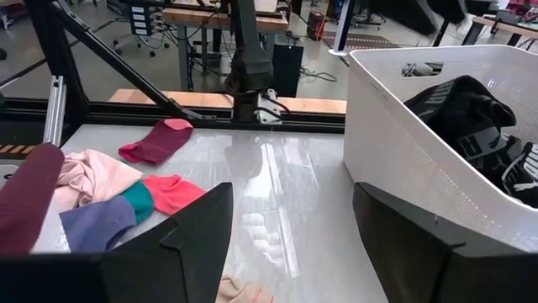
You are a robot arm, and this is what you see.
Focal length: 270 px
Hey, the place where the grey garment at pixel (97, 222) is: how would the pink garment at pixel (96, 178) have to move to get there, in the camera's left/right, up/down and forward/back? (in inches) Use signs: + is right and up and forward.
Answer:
1.6, -2.0, -2.3
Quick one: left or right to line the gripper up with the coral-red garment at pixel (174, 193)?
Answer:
left
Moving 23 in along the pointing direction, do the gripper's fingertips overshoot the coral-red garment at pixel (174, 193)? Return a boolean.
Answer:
True
